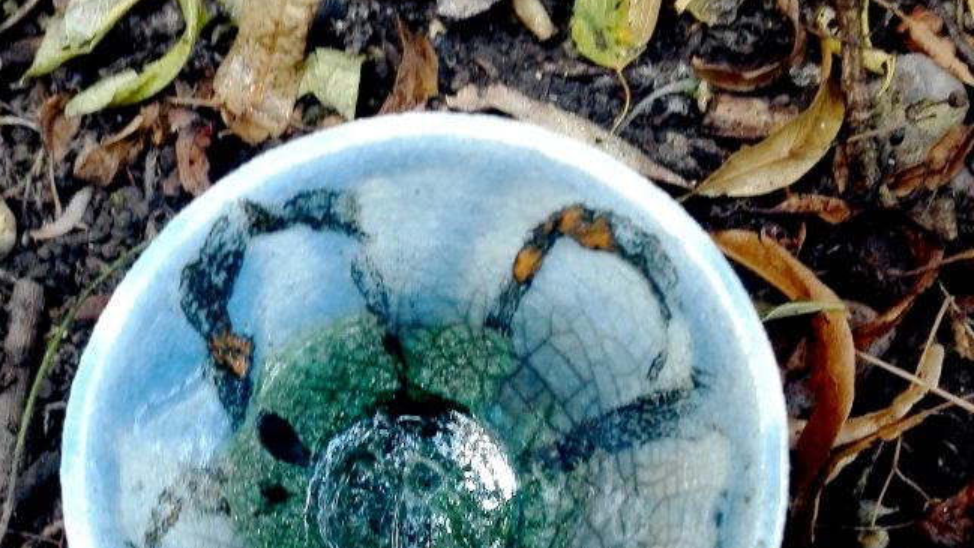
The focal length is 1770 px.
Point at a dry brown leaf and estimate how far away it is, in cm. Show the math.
Position in the image: (826, 343)
Opposite edges: (773, 239), (829, 457)
Size in the image = √((829 − 773)² + (457 − 239)²) = 225 px
True size ≈ 3.9 cm
Depth = focal length × true size ÷ size in the image = 1770 × 3.9 ÷ 225 = 30.7 cm
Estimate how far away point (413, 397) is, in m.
0.302
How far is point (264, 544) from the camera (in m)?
0.285
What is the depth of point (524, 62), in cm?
32.5
